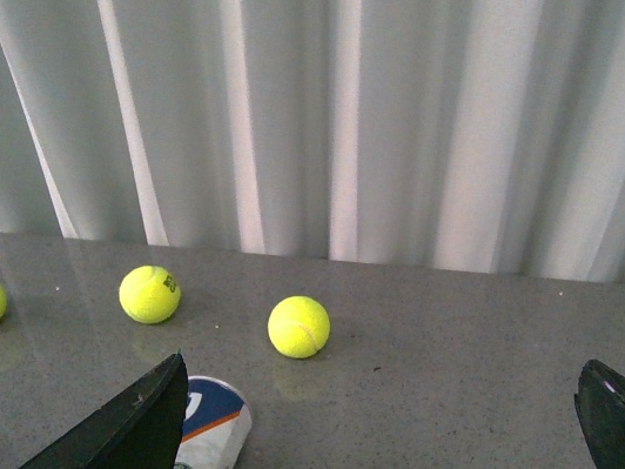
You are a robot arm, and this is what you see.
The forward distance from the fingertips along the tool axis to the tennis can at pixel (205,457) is fourteen centimetres.
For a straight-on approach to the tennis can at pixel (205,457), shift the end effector ten centimetres left and twenty-two centimetres down.
